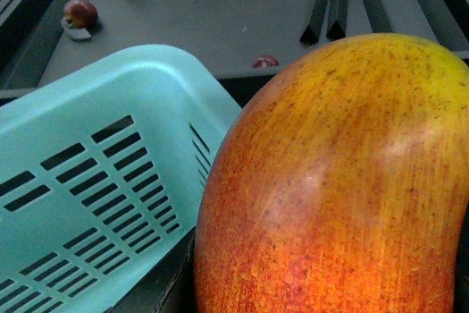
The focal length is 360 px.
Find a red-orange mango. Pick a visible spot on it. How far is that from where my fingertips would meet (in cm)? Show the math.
Where the fingertips would meet: at (313, 240), depth ~ 10.0 cm
Red-orange mango: at (343, 220), depth ~ 5.9 cm
Forward = object depth - fingertip depth = 5.9 - 10.0 = -4.1 cm
Right of the fingertips ~ 0.2 cm
Down from the fingertips ~ -1.3 cm
Total distance = sqrt(forward**2 + right**2 + down**2) = sqrt((-4.1)**2 + 0.2**2 + (-1.3)**2) = 4.3 cm
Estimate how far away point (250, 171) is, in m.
0.06
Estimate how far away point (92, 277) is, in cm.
29.3
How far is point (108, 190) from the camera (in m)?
0.24
